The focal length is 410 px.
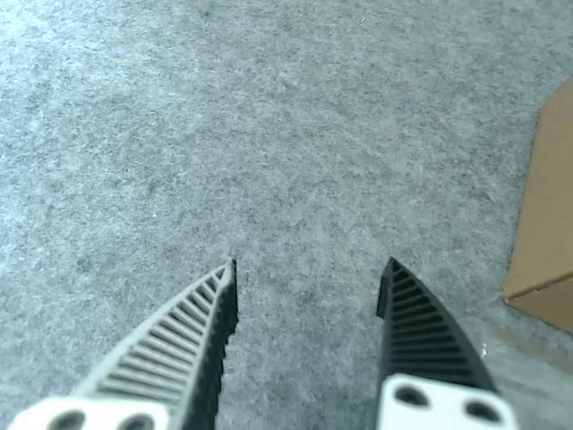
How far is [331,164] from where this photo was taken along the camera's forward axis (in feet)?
0.69

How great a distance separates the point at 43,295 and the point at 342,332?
0.13 m

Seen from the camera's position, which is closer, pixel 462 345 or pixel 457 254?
pixel 462 345

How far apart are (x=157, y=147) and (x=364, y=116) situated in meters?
0.11

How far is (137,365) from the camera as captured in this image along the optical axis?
0.09m

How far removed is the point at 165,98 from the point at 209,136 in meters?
0.03

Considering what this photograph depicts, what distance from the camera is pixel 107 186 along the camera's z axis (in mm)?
192

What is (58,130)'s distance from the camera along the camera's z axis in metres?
0.20

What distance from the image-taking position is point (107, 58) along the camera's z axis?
21.1 cm

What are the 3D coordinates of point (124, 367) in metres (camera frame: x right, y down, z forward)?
(-0.032, 0.032, 0.086)

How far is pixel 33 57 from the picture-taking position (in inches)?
8.00

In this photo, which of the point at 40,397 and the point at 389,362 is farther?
the point at 40,397

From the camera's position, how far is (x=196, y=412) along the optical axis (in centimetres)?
8.1

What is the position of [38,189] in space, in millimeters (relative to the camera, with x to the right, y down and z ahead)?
(-109, -12, 185)

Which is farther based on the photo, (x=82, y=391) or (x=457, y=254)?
(x=457, y=254)

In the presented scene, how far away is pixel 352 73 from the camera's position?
226 mm

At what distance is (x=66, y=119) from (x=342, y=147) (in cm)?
13.8
